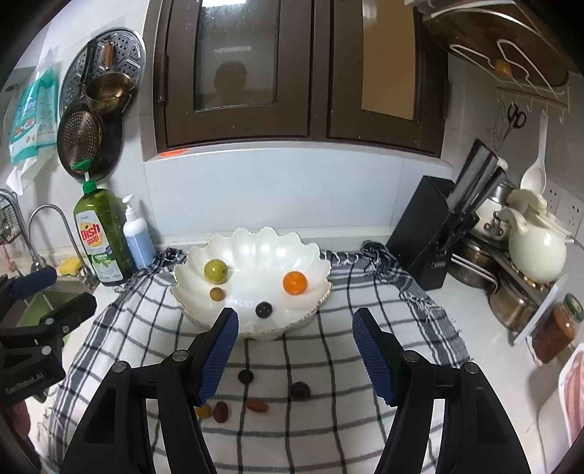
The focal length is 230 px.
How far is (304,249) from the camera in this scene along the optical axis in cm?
46.4

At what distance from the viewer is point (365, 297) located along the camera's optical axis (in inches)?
16.82

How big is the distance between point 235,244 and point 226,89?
14.37 inches

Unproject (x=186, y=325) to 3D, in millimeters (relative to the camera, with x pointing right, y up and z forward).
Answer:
(-193, -133, 350)

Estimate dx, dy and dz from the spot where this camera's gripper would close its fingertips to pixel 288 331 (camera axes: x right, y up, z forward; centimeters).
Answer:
(-1.2, -9.8, 22.8)

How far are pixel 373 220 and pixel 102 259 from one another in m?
0.663

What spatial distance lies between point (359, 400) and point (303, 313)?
16.9 cm

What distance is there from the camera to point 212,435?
0.655 ft

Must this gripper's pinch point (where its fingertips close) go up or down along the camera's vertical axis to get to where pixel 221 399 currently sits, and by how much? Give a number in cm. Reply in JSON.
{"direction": "down", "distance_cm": 16.8}

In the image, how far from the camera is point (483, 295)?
1.363 ft

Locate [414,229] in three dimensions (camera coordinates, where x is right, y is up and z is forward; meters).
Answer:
(0.254, 0.045, 0.430)

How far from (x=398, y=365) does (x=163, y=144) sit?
583 millimetres

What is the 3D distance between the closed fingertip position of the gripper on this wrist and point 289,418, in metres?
0.208

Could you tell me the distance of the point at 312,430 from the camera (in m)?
0.218

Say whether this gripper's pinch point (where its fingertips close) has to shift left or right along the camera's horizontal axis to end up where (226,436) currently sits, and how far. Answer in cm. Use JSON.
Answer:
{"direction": "left", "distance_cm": 8.9}

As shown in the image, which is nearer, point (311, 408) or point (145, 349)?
point (311, 408)

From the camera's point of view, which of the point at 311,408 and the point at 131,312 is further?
the point at 131,312

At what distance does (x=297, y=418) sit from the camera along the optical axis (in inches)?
9.19

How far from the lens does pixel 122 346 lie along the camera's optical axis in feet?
0.946

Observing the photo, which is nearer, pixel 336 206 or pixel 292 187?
pixel 292 187

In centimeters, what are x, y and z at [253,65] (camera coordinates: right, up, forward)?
(-9.4, 41.6, 37.2)

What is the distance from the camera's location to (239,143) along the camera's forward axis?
0.453m

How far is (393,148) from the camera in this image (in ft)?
1.675

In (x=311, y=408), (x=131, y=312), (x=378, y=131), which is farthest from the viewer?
(x=378, y=131)

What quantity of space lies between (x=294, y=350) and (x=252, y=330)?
7.4cm

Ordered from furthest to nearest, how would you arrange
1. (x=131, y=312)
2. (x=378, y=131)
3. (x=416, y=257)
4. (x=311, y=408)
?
(x=378, y=131) → (x=416, y=257) → (x=131, y=312) → (x=311, y=408)

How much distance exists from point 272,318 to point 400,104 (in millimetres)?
593
